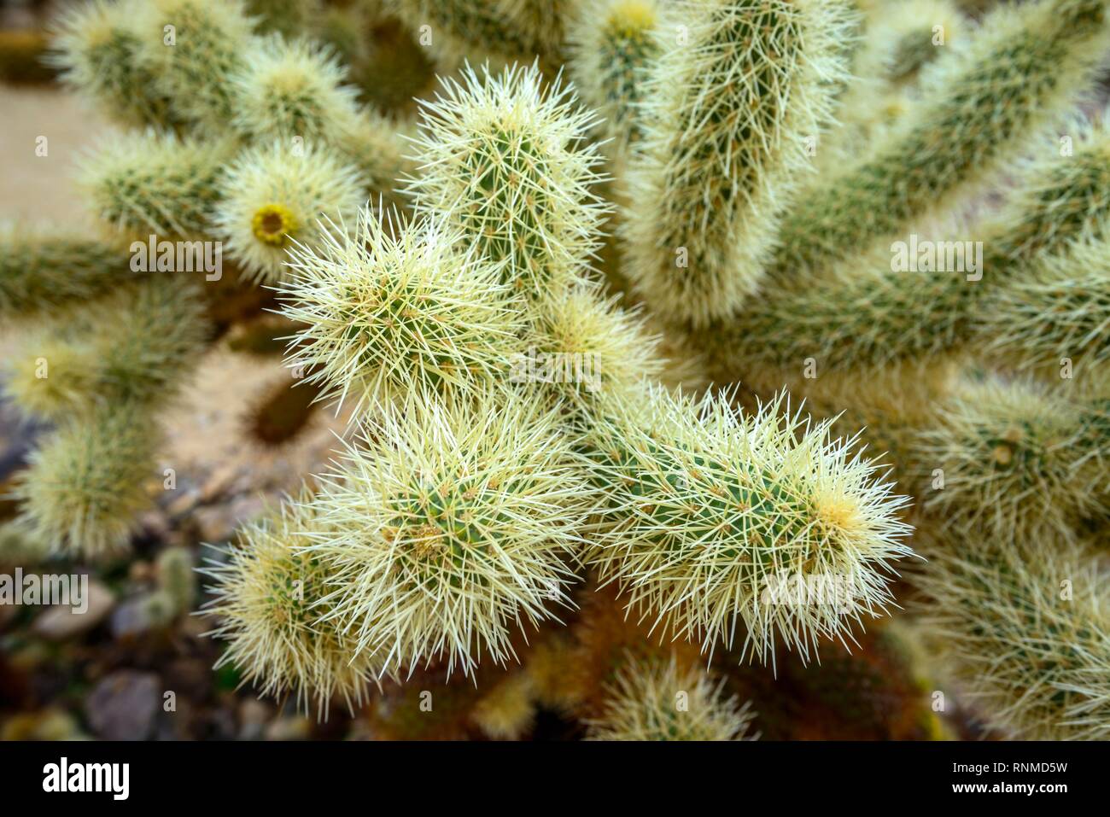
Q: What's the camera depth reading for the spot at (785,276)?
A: 0.413 m
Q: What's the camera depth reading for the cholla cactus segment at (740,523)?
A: 0.250 m
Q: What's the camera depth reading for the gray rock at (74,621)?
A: 0.586 m
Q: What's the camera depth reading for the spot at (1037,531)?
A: 0.371 m
